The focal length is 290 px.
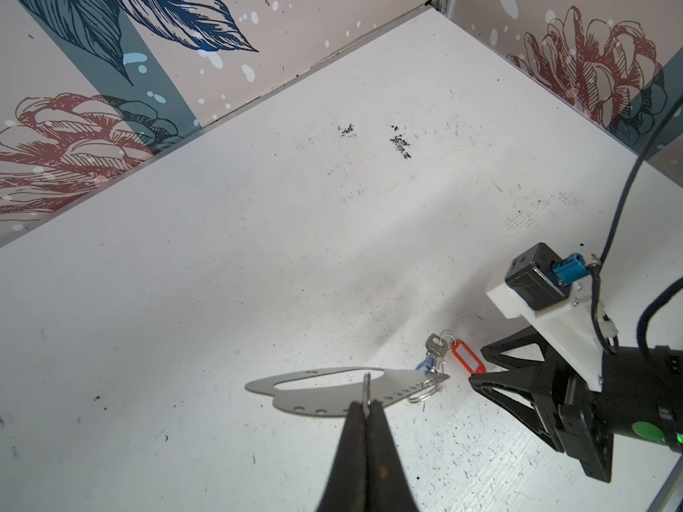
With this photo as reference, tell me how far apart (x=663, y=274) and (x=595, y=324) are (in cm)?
30.2

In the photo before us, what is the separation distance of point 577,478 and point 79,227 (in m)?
0.687

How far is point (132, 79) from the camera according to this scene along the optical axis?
0.422 meters

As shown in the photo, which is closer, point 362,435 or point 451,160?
point 362,435

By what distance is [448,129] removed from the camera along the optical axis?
46.5 centimetres

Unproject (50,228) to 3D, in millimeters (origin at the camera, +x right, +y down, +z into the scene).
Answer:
(-411, -38, 442)

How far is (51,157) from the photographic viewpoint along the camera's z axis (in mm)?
430

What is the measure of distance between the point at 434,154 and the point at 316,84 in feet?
0.811

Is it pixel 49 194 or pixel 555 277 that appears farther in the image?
pixel 49 194

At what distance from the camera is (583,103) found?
503 mm

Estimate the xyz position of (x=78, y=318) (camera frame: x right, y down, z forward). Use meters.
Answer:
(-0.327, 0.073, 0.390)

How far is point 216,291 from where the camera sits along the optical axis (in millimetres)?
390

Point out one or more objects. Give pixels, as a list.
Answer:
- keyring [469,358]

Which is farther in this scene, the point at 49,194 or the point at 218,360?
the point at 49,194

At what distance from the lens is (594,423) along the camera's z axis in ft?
0.613

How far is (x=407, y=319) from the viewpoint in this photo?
0.358m

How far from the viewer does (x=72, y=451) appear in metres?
0.335

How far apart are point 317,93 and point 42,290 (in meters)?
0.476
